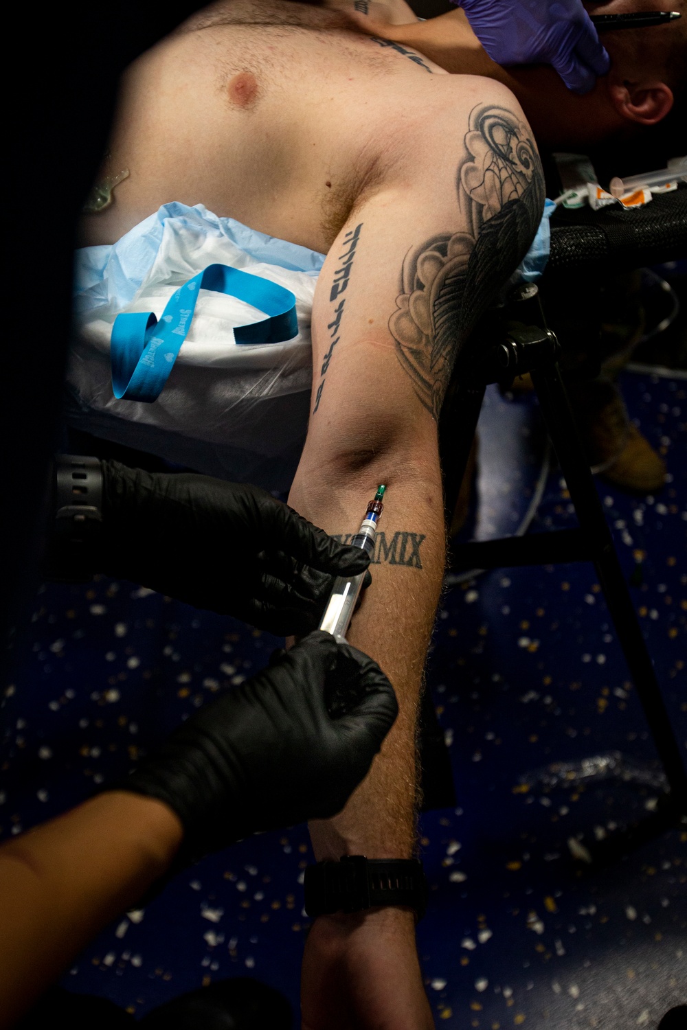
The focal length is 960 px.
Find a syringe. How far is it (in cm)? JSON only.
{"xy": [352, 583], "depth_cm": 68.1}
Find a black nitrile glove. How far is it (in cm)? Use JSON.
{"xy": [272, 746], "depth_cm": 57.7}
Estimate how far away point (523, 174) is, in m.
0.81
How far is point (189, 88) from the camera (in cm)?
88.0
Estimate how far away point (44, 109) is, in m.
0.40
